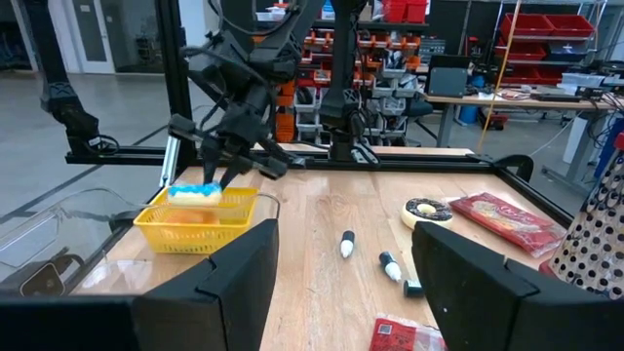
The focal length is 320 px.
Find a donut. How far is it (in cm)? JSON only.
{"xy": [427, 210], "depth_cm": 52.2}
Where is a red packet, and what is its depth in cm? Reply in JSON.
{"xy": [531, 232], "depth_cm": 48.9}
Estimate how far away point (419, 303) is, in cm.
37.0
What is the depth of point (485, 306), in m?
0.067
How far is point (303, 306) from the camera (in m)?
0.362
